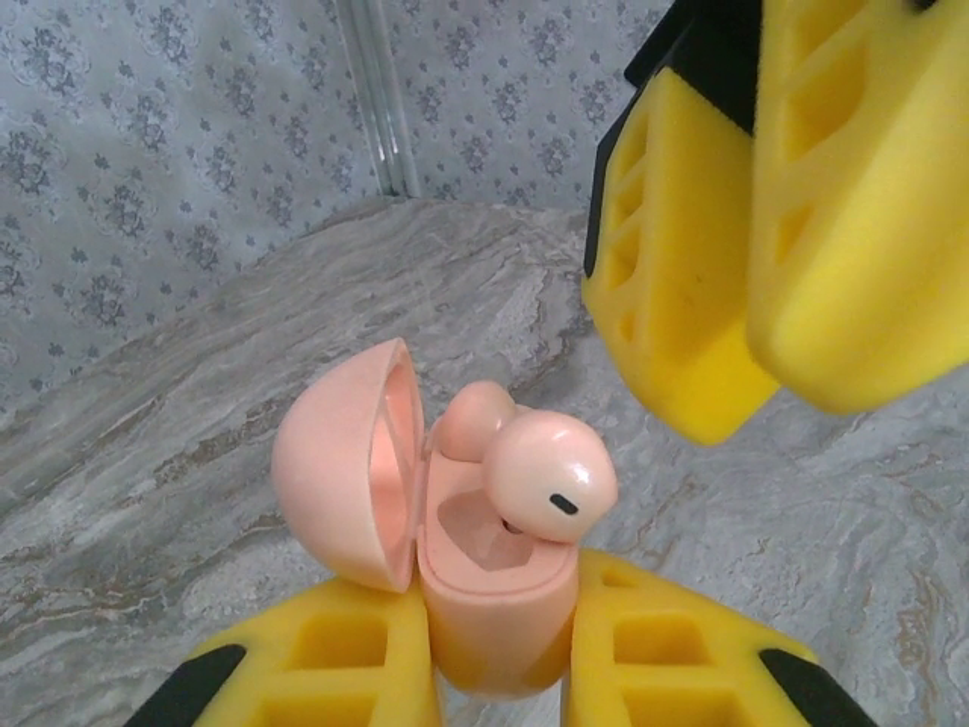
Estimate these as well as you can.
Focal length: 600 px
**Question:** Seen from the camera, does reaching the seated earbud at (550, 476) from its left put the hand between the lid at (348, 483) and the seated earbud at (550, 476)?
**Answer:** Yes.

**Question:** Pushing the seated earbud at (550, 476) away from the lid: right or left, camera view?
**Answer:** Right.

